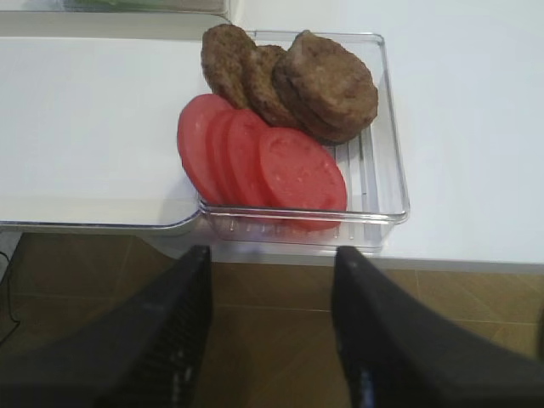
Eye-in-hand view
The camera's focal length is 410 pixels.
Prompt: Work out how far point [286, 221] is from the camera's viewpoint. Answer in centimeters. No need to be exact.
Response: 27 cm

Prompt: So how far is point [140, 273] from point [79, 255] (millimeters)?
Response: 192 mm

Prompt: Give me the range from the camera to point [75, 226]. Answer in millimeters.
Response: 288 mm

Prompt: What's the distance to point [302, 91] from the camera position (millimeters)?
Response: 294 mm

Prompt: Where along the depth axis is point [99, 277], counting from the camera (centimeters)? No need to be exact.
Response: 112 cm

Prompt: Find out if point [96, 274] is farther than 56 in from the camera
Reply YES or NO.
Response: NO

